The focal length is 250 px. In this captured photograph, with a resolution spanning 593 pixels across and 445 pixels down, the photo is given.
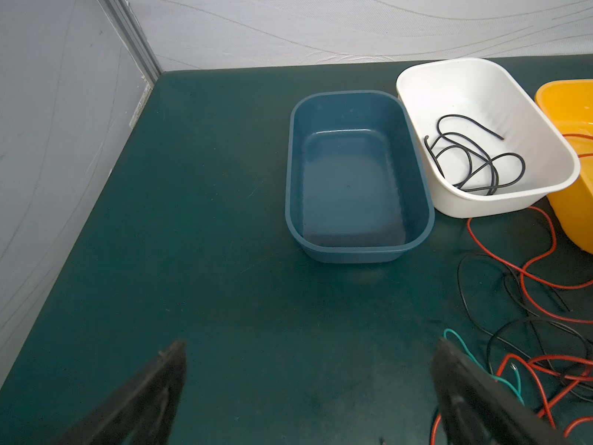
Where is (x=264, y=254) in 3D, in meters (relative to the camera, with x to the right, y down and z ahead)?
(-0.042, 0.038, 0.333)

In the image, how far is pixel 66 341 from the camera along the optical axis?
1.010 ft

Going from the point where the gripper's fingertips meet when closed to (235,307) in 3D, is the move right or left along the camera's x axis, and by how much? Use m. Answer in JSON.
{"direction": "left", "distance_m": 0.076}

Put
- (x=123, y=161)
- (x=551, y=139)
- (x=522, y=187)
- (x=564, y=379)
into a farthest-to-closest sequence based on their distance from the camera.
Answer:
(x=123, y=161) > (x=522, y=187) > (x=551, y=139) > (x=564, y=379)

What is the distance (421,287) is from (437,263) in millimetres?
37

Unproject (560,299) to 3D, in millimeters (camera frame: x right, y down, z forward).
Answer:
(296, 80, 269)

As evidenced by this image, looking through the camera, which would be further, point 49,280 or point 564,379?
point 49,280

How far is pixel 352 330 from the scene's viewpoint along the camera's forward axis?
27.9 centimetres

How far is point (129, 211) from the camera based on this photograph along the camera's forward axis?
1.274 feet

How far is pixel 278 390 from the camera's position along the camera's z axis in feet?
0.86

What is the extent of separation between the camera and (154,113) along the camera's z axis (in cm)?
49.7

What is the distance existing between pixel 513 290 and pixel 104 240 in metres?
0.53

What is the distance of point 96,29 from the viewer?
0.44 metres

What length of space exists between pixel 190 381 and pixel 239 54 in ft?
1.84

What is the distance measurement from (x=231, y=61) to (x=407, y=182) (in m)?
0.47

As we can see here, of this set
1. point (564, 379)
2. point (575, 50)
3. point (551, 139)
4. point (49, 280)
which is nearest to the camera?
point (564, 379)

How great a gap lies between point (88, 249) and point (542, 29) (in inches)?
34.02

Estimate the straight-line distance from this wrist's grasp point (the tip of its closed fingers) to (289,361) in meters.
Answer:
0.20

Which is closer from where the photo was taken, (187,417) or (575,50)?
(187,417)

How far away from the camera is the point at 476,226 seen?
0.32 metres

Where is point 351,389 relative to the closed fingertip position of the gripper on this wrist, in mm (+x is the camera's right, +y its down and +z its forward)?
(53, 110, 159)

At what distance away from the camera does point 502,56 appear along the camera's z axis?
49.4cm

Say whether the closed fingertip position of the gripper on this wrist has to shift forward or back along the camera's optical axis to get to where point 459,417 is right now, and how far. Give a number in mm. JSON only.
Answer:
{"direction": "back", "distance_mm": 18}

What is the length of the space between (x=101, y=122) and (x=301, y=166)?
37.0 centimetres

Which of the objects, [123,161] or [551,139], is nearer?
[551,139]

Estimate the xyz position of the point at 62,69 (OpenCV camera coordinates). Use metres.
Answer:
(-0.354, -0.217, 0.384)

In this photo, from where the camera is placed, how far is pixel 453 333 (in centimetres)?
26.6
